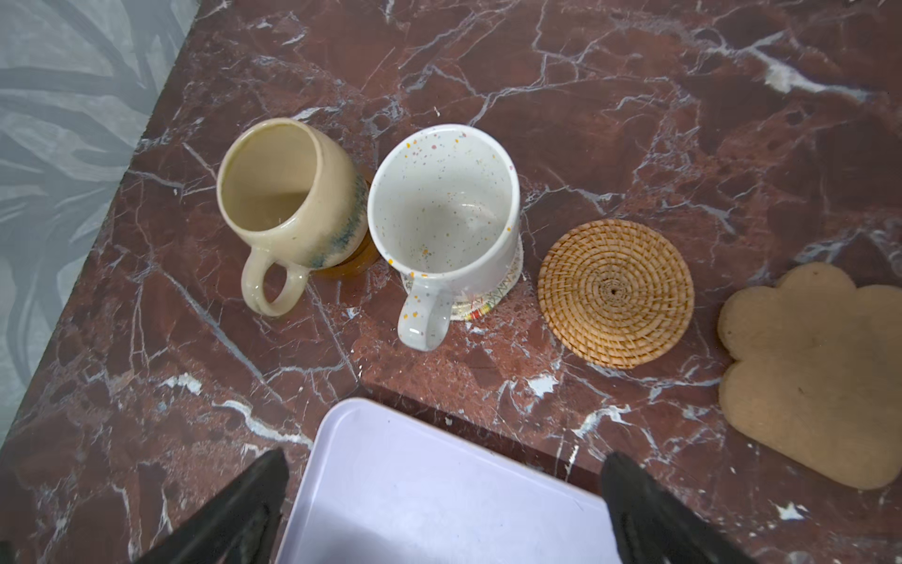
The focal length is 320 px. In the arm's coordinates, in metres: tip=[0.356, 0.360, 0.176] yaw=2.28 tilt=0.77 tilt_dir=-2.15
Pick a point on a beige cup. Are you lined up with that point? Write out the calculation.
Beige cup: pixel (287, 196)
Spot straight below the gripper: (490, 409)
Error right in the picture ≈ -0.168 m
Error up in the picture ≈ 0.172 m
Picture right, in the arm's axes = (cos(yaw), sin(yaw)) = (cos(2.28), sin(2.28)) = (-0.651, 0.759)
Picture up, in the arm's axes = (-sin(yaw), cos(yaw)) = (-0.759, -0.651)
Move = error right · picture right + error up · picture up = -0.168 · (-0.651, 0.759) + 0.172 · (-0.759, -0.651) = (-0.021, -0.239) m
Goal = tip + move = (0.356, 0.360) + (-0.021, -0.239) = (0.335, 0.121) m
Distance to move = √((-0.021)² + (-0.239)²) = 0.240 m
Lined up (within 0.02 m)? 0.240 ≥ 0.02, so no
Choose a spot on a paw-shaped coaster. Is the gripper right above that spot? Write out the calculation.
Paw-shaped coaster: pixel (811, 377)
Spot straight below the gripper: (490, 409)
Error right in the picture ≈ 0.206 m
Error up in the picture ≈ 0.022 m
Picture right, in the arm's axes = (cos(yaw), sin(yaw)) = (cos(2.28), sin(2.28)) = (-0.651, 0.759)
Picture up, in the arm's axes = (-sin(yaw), cos(yaw)) = (-0.759, -0.651)
Move = error right · picture right + error up · picture up = 0.206 · (-0.651, 0.759) + 0.022 · (-0.759, -0.651) = (-0.151, 0.142) m
Goal = tip + move = (0.356, 0.360) + (-0.151, 0.142) = (0.205, 0.502) m
Distance to move = √((-0.151)² + 0.142²) = 0.207 m
Lined up (within 0.02 m)? 0.207 ≥ 0.02, so no
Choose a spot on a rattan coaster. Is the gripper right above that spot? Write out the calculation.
Rattan coaster: pixel (614, 292)
Spot straight below the gripper: (490, 409)
Error right in the picture ≈ 0.098 m
Error up in the picture ≈ 0.081 m
Picture right, in the arm's axes = (cos(yaw), sin(yaw)) = (cos(2.28), sin(2.28)) = (-0.651, 0.759)
Picture up, in the arm's axes = (-sin(yaw), cos(yaw)) = (-0.759, -0.651)
Move = error right · picture right + error up · picture up = 0.098 · (-0.651, 0.759) + 0.081 · (-0.759, -0.651) = (-0.125, 0.022) m
Goal = tip + move = (0.356, 0.360) + (-0.125, 0.022) = (0.231, 0.382) m
Distance to move = √((-0.125)² + 0.022²) = 0.127 m
Lined up (within 0.02 m)? 0.127 ≥ 0.02, so no
